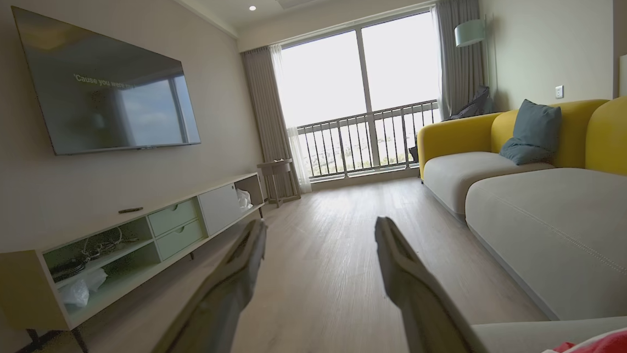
Relative to the spot at 610,30, the spot at 404,118 is further back by 2.2 meters.
From where the picture was taken, the spot at 263,16 is about 3.5 meters away.
In the comparison between the spot at 487,96 and the spot at 74,348, the closer to the camera is the spot at 74,348.
The camera is separated from the spot at 358,99 by 3.7 meters.
The spot at 539,3 is at a depth of 1.9 meters.
